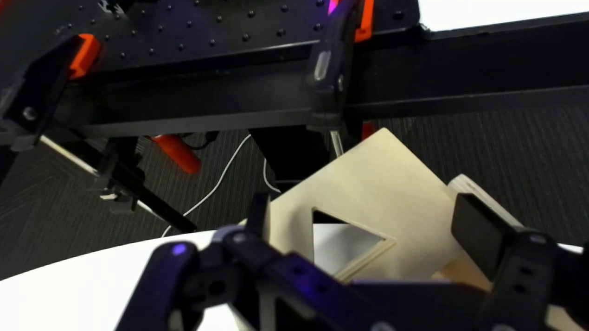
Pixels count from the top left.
The real-world distance between pixel 476,156 and pixel 478,13 is approximately 40.2 inches.
The z-distance from the camera to the lid seen at 386,195 is 7.0 inches.
Comparing pixel 478,13 and pixel 560,114, the smaller distance from the camera belongs to pixel 478,13.
